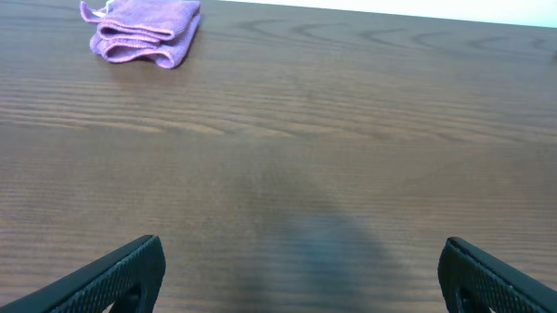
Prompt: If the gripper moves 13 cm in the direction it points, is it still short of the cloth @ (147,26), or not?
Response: Yes.

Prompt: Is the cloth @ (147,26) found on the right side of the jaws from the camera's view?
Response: No.

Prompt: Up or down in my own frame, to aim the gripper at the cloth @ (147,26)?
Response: Up.

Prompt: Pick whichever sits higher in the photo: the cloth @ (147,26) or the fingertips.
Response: The cloth @ (147,26).

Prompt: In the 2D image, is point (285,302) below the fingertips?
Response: Yes.

